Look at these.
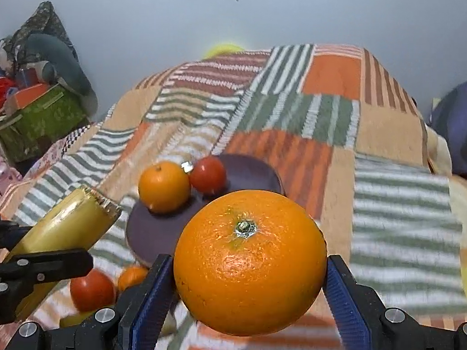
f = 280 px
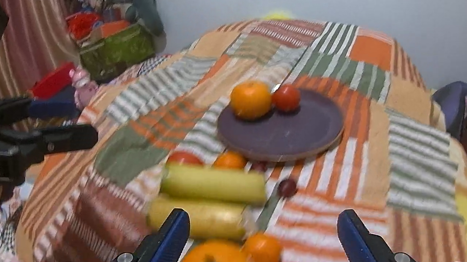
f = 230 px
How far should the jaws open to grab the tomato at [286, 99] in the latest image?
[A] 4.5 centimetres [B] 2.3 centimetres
A
